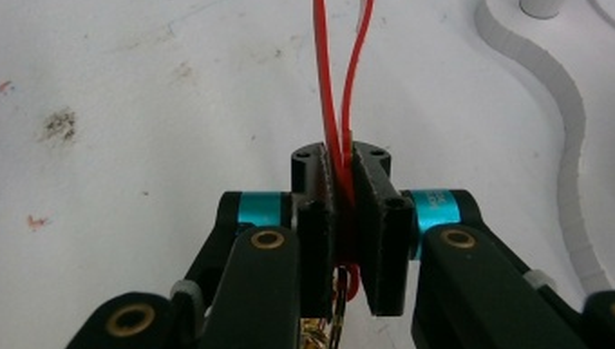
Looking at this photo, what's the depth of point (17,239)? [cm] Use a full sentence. The range from the camera to point (17,239) is 18.3cm.
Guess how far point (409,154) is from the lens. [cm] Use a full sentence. From the viewpoint of this photo, point (409,154) is 19.0cm away.
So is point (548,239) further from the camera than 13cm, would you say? Yep.
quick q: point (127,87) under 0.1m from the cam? Nope.
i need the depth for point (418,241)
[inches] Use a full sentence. In camera coordinates, point (418,241) has a depth of 3.2in.
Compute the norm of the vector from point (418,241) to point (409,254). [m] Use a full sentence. The Euclidean distance from point (418,241) to point (409,254) measures 0.003m.
